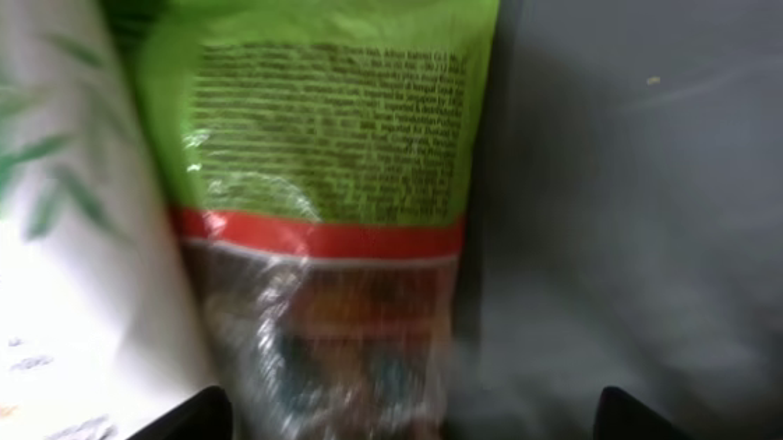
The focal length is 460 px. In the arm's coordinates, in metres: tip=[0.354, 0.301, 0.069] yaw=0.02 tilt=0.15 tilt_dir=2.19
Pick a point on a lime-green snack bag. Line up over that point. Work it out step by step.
Lime-green snack bag: pixel (311, 97)
Spot straight below the gripper: (408, 358)
Offset right in the image: about -0.021 m
Offset up in the image: about 0.062 m
Image right, in the arm's axes = (cos(yaw), sin(yaw)) = (cos(0.02), sin(0.02)) = (1.000, 0.020)
Image up, in the arm's axes = (-sin(yaw), cos(yaw)) = (-0.020, 1.000)
Move = offset right * image right + offset up * image up = -0.021 * (1.000, 0.020) + 0.062 * (-0.020, 1.000) = (-0.022, 0.062) m
Target = tip + move = (0.354, 0.301) + (-0.022, 0.062) = (0.332, 0.363) m
Length of the move = sqrt((-0.022)^2 + 0.062^2) = 0.066 m
Lined up before moving (within 0.02 m)? 0.066 >= 0.02, so no
